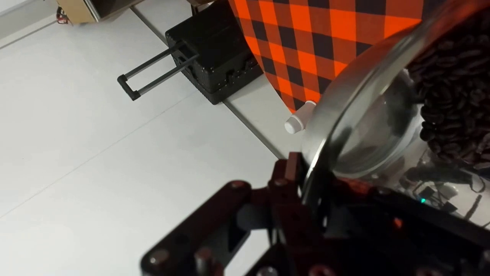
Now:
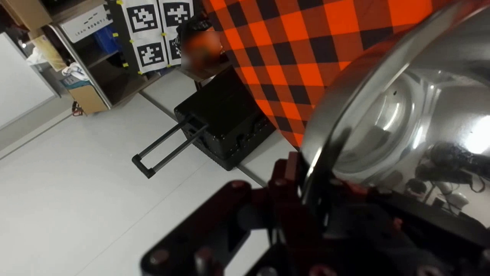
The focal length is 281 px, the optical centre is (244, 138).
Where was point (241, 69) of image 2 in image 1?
[234, 1]
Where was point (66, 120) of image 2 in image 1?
[49, 27]
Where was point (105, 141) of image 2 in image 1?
[91, 56]
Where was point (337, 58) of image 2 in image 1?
[328, 3]
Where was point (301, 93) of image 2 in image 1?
[289, 36]
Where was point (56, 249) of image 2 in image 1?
[39, 156]
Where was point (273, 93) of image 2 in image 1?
[263, 33]
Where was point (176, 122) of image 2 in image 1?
[166, 47]
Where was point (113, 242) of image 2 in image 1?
[95, 156]
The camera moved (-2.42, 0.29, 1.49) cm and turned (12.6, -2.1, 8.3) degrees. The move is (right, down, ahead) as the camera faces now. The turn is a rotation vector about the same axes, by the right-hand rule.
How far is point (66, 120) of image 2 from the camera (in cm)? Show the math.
In image 1: (49, 27)
Lens distortion: small
With the camera's turn undone = (49, 27) rotated by (-12.6, 2.1, -8.3) degrees = (64, 121)
Disparity in x = 64 - 66 = -2 px, too small to triangulate
Depth by eye ≈ 208.5 cm
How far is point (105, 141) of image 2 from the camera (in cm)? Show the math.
In image 1: (91, 56)
Lens distortion: small
With the camera's turn undone = (91, 56) rotated by (-12.6, 2.1, -8.3) degrees = (103, 141)
Disparity in x = 103 - 105 = -2 px, too small to triangulate
Depth by eye ≈ 189.8 cm
